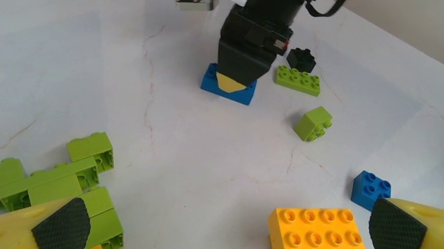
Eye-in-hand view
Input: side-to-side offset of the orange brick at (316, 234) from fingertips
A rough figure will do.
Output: It's 61 mm to the right.
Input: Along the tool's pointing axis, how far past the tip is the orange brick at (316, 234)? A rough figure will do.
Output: 70 mm forward.
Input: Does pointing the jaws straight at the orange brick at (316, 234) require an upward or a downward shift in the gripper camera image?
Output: Move the hand down.
